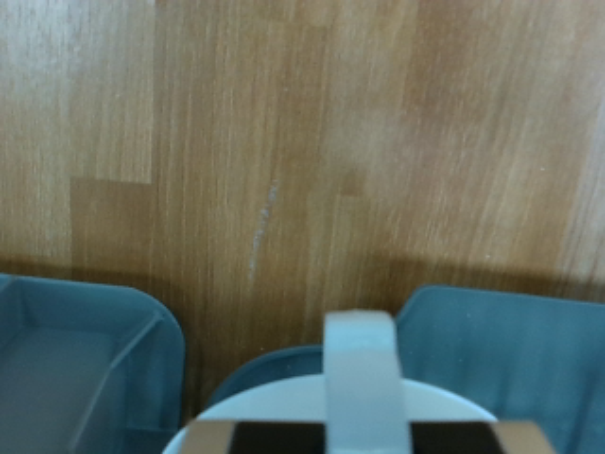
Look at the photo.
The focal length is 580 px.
Along the camera's viewing axis, point column 314, row 218 is 20.6 cm out.
In camera coordinates, point column 500, row 106 has a depth of 19.4 cm.
The segment joining point column 416, row 188 and point column 314, row 218 has a length of 3.7 cm.
Measured from the camera, point column 93, row 95 is 19.0 cm away.
